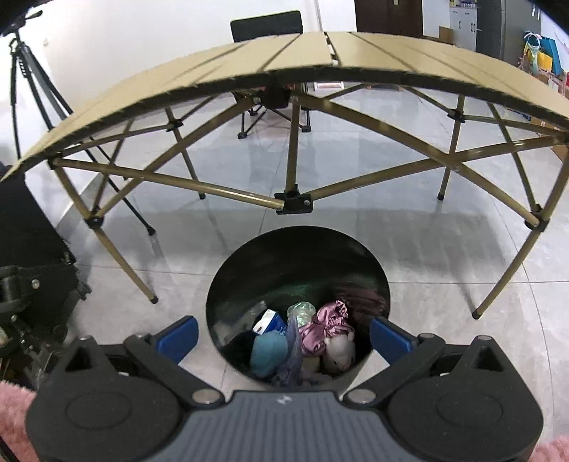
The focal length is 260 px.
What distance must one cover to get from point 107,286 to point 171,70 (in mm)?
682

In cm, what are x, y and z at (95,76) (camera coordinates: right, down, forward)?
(-169.2, -160.5, 145.8)

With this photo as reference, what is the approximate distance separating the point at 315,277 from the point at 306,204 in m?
0.156

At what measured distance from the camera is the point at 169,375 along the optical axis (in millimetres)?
63

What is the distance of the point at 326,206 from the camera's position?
792 mm

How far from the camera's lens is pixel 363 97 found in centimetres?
140.5

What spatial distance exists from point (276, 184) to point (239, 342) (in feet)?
2.092

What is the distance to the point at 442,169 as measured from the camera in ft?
2.805

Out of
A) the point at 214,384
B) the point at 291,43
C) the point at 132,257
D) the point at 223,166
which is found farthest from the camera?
the point at 223,166

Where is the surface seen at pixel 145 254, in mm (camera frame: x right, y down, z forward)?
(-455, -9, 775)

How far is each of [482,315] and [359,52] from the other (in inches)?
23.98

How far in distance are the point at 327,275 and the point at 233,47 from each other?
515mm

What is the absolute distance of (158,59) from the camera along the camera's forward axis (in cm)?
142.9

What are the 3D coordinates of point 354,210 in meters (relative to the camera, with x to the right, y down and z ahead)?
(0.203, -0.140, 0.767)

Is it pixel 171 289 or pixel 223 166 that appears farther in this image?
pixel 223 166

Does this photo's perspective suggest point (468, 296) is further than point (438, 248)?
No

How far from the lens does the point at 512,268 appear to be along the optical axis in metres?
0.355

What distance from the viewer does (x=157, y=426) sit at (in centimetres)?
4.2

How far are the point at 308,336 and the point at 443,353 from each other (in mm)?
372

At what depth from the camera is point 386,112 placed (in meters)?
1.226

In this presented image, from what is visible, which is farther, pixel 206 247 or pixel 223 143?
pixel 223 143

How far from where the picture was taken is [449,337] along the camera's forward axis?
1.607 ft

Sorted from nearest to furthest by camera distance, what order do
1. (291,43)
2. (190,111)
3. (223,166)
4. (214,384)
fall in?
(291,43), (214,384), (190,111), (223,166)
